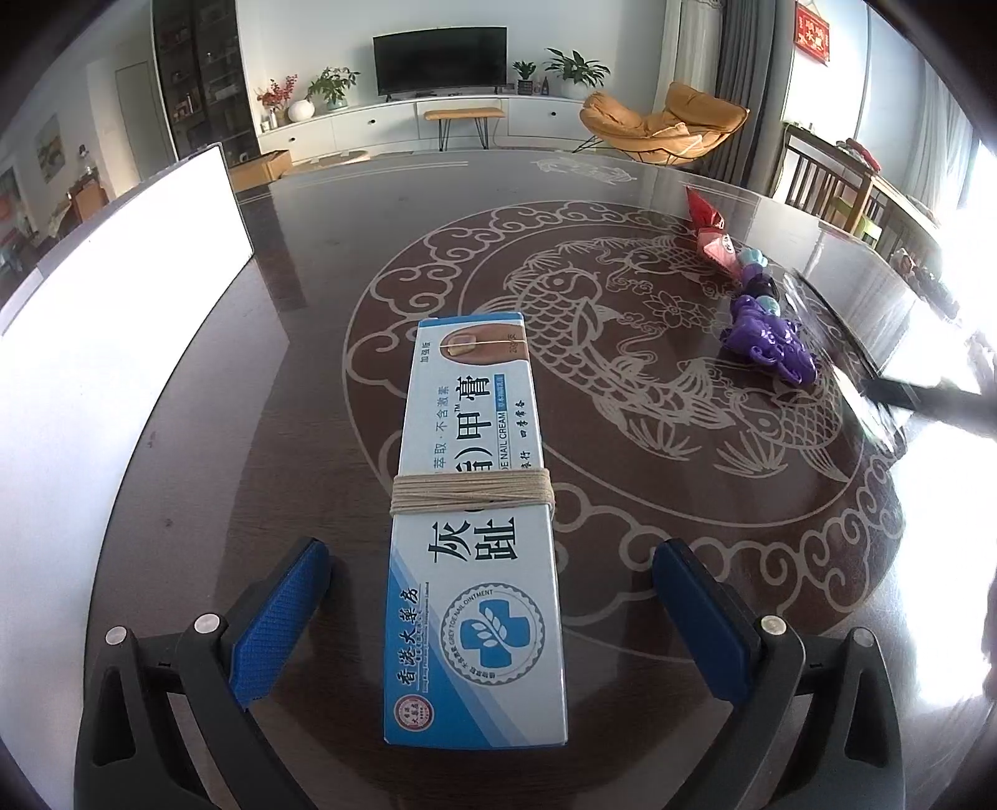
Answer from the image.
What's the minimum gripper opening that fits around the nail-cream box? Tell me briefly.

Roughly 0.040 meters.

